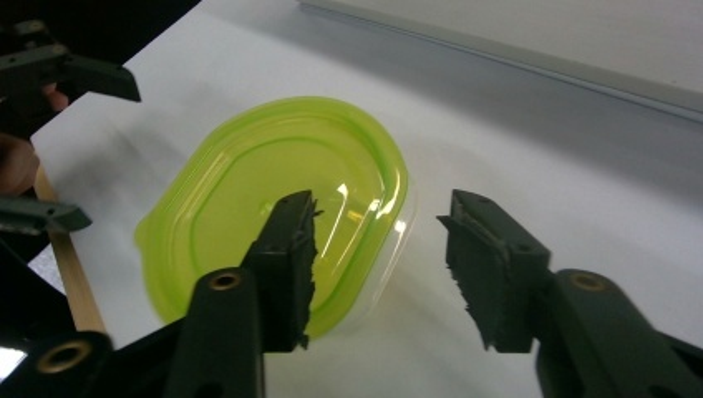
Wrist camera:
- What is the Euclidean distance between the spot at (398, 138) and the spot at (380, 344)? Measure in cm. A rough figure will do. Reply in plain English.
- distance from the spot at (398, 138) to the spot at (380, 344) is roughly 11 centimetres
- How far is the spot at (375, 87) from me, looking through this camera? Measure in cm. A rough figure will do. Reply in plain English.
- The distance from the camera to the spot at (375, 87) is 23 centimetres.
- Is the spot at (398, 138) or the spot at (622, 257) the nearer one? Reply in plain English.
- Of the spot at (622, 257) and the spot at (398, 138), the one nearer the lens is the spot at (622, 257).
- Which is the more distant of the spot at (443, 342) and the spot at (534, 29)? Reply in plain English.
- Of the spot at (443, 342) and the spot at (534, 29), the one with the larger depth is the spot at (534, 29).
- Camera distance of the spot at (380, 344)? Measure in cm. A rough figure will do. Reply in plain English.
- In this image, the depth of the spot at (380, 344) is roughly 16 centimetres.
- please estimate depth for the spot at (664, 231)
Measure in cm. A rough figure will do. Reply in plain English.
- The picture puts the spot at (664, 231) at a depth of 14 centimetres.
